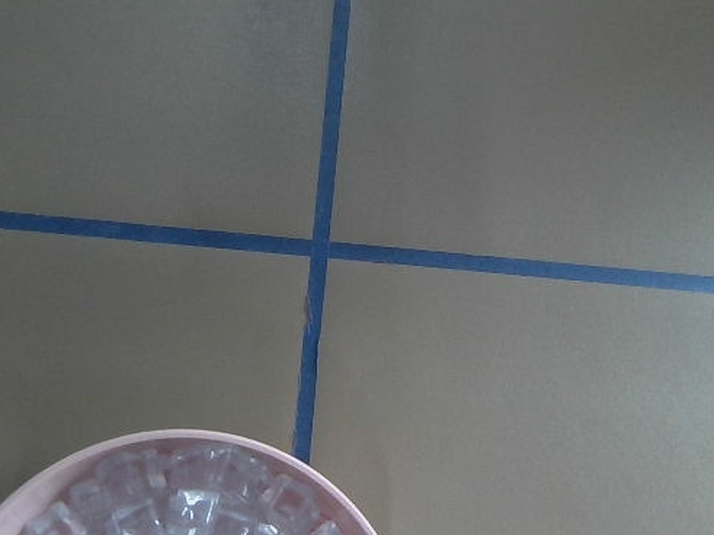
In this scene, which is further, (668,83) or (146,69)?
(668,83)

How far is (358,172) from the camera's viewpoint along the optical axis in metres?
0.41

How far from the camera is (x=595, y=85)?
1.404 ft

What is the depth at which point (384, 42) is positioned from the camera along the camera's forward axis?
0.41m

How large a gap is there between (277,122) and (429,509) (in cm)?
24.4

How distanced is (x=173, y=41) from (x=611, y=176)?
0.28 metres

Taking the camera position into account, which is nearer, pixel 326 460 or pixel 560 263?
pixel 326 460

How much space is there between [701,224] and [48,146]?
1.307 feet

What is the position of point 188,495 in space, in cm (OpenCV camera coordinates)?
(-8.0, 10.8, 31.5)

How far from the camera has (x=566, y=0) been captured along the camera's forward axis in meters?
0.43

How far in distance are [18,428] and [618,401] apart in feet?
1.14

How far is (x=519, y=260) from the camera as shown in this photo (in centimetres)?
41.0

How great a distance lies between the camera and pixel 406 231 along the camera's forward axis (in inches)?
15.91

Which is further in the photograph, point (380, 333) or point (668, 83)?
point (668, 83)

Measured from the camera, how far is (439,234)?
1.333ft

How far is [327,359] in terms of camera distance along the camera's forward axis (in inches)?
15.38

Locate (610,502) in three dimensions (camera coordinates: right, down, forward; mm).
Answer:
(149, 139, 402)

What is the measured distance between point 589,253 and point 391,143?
138 millimetres

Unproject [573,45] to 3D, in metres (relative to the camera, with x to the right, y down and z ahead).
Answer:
(0.136, -0.140, 0.429)

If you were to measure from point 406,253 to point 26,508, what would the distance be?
0.779ft

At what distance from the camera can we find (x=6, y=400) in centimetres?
36.8
